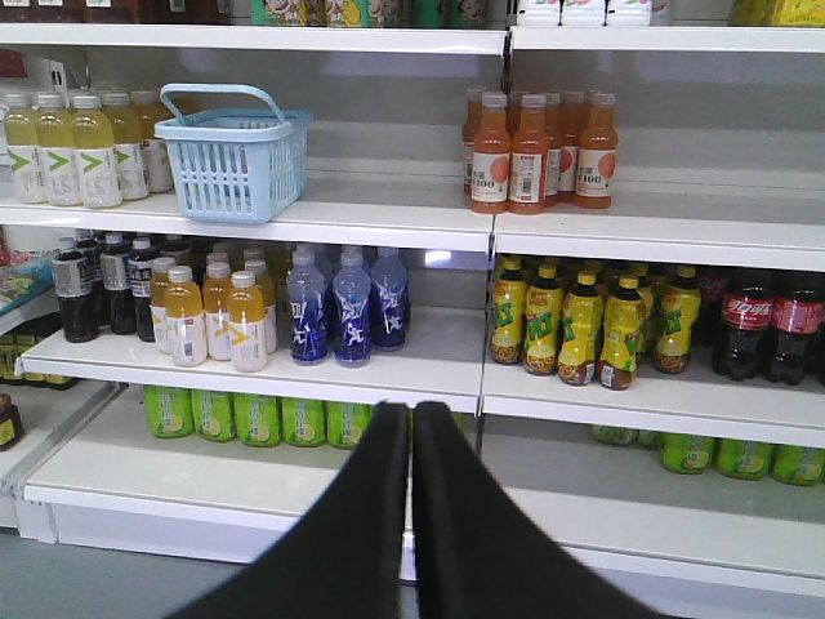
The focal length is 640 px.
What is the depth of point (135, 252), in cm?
124.3
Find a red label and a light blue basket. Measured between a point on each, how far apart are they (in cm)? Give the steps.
Red label: pixel (794, 316), depth ≈ 109.3 cm
Light blue basket: pixel (236, 157), depth ≈ 97.6 cm
Offset in the image plane ≈ 95.4 cm
Depth offset = 109.3 − 97.6 = 11.7 cm
Distance = √(offset in the image plane² + depth offset²) = √(95.4² + 11.7²) = 96.1 cm
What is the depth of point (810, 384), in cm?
114.2
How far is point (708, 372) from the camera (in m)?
1.18
